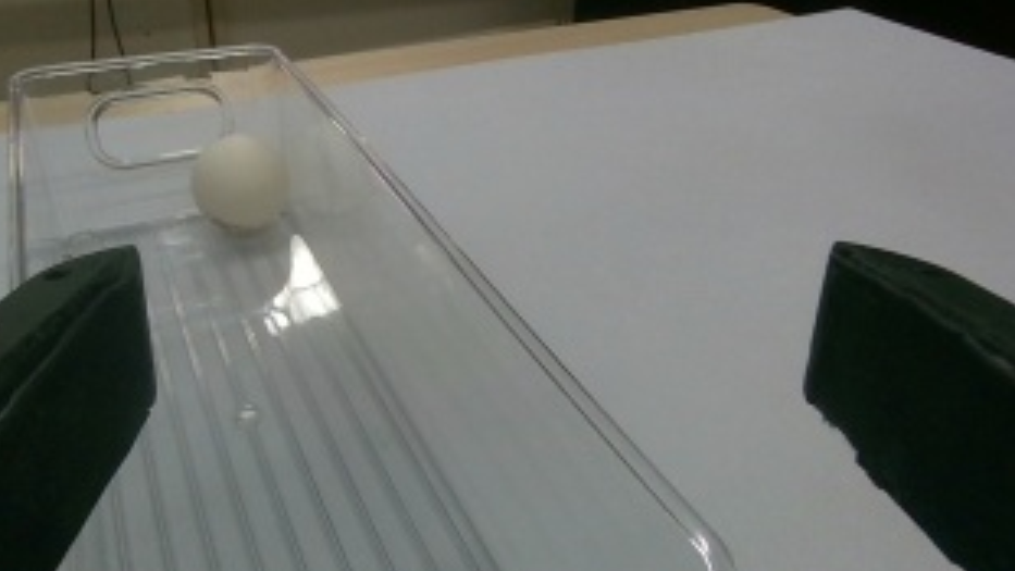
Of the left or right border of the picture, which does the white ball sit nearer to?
Left
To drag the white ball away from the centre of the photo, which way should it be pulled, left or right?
Left
